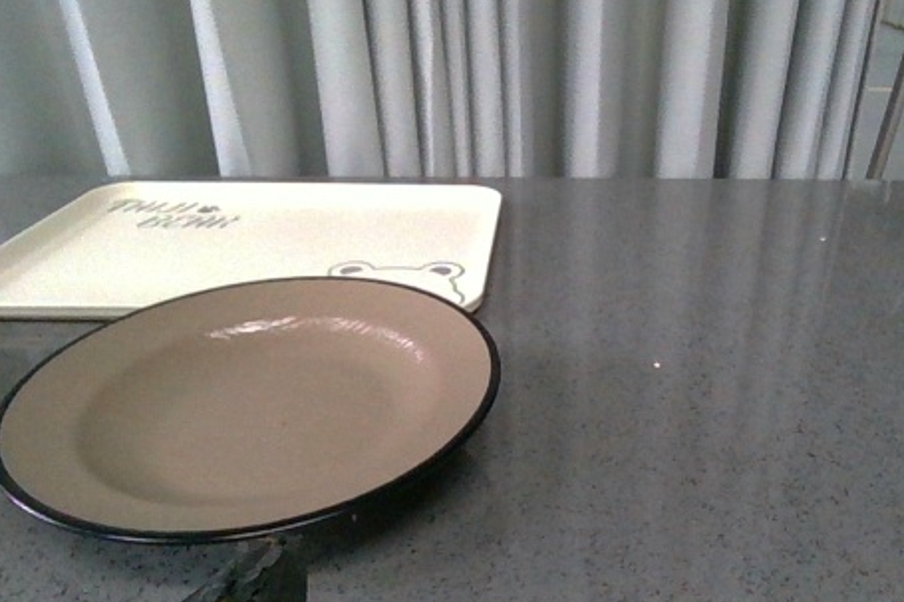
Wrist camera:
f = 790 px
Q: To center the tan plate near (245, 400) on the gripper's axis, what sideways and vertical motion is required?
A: Left 16.3 centimetres; down 14.1 centimetres.
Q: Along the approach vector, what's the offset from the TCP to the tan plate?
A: ~26.9 centimetres.
